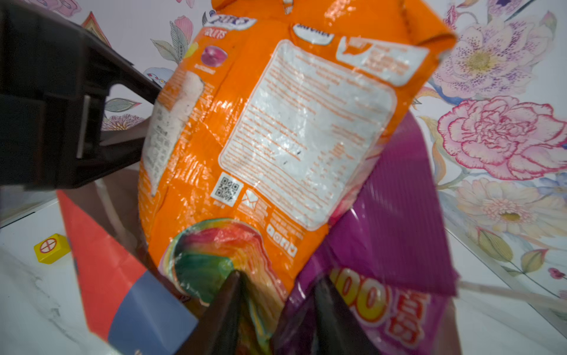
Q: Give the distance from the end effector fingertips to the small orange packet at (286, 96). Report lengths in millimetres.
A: 81 mm
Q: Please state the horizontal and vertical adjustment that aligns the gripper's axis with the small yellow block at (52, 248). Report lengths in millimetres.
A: left by 346 mm, down by 147 mm
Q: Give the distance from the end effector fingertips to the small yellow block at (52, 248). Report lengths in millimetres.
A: 407 mm
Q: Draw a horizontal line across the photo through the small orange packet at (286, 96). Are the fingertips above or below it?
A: below
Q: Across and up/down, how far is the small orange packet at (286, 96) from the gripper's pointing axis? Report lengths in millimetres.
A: right by 3 mm, up by 76 mm
